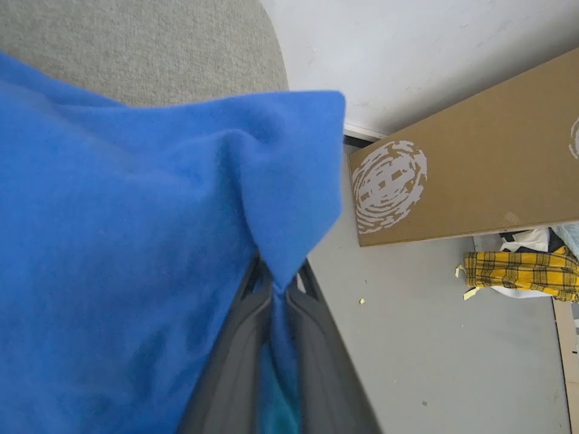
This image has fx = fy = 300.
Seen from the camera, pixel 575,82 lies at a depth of 16.3 inches.
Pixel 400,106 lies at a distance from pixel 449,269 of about 22.3 inches.
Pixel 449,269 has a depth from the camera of 36.9 inches.
